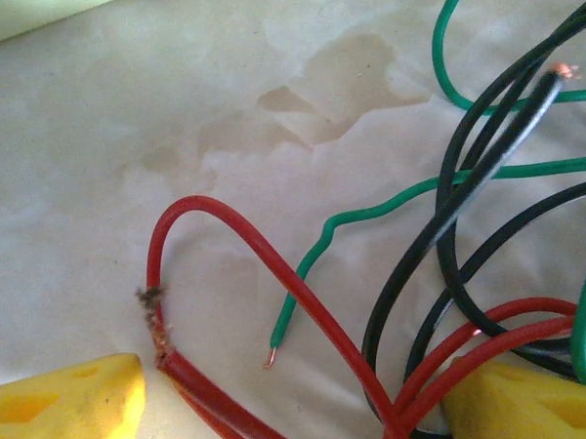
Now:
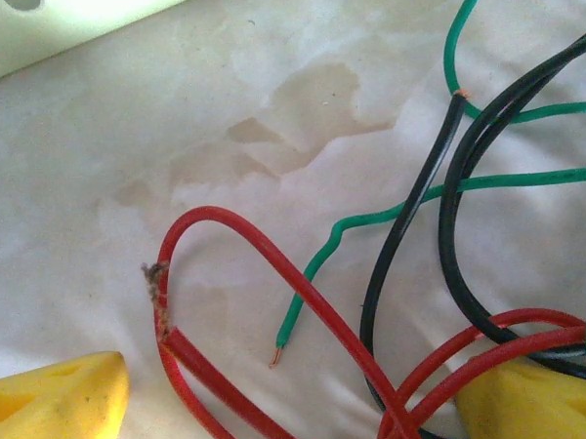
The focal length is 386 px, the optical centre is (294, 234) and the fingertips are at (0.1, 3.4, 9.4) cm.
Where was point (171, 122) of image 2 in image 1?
[201, 87]
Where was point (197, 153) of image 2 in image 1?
[228, 120]
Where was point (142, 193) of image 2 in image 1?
[170, 159]
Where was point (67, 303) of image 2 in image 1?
[92, 270]
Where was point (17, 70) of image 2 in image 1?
[38, 27]
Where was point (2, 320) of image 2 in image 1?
[24, 284]
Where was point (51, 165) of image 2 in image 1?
[74, 127]
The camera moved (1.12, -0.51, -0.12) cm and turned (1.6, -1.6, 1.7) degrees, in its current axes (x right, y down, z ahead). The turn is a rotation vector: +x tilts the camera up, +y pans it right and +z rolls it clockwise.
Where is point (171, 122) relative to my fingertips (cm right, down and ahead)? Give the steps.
In image 1: (201, 87)
Lens distortion: small
Corrected for the turn = (201, 87) rotated by (-1.6, 1.6, -1.7) degrees = (209, 103)
Disparity in x = 209 − 171 = 38 px
Pixels from centre = 209 − 294 = -85 px
Depth = (focal length × move right − pixels from centre × move ahead) / disparity = (386 × 1.12 − (-85) × (-0.12)) / 38 = (432.32 − 10.2) / 38 = 422.12 / 38 = 11.1 cm
Right of the camera = (x − centre x) × depth / focal length = (171 − 294) × 11.1 / 386 = -3.5 cm
Down from the camera = (y − centre y) × depth / focal length = (122 − 234) × 11.1 / 386 = -3.2 cm
From the fingertips = (right, down, depth) − fingertips = (-3.5, -3.2, 11.1) − (0.1, 3.4, 9.4) = (-3.6, -6.6, 1.7) cm
Between the fingers? no
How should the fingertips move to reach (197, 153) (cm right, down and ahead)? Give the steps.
In image 1: (228, 120)
Lens distortion: small
Corrected for the turn = (228, 120) rotated by (-1.6, 1.6, -1.7) degrees = (236, 134)
Disparity in x = 236 − 197 = 39 px
Pixels from centre = 236 − 294 = -58 px
Depth = (focal length × move right − pixels from centre × move ahead) / disparity = (386 × 1.12 − (-58) × (-0.12)) / 39 = (432.32 − 6.96) / 39 = 425.36 / 39 = 10.9 cm
Right of the camera = (x − centre x) × depth / focal length = (197 − 294) × 10.9 / 386 = -2.7 cm
Down from the camera = (y − centre y) × depth / focal length = (153 − 234) × 10.9 / 386 = -2.3 cm
From the fingertips = (right, down, depth) − fingertips = (-2.7, -2.3, 10.9) − (0.1, 3.4, 9.4) = (-2.8, -5.7, 1.5) cm
Between the fingers? no
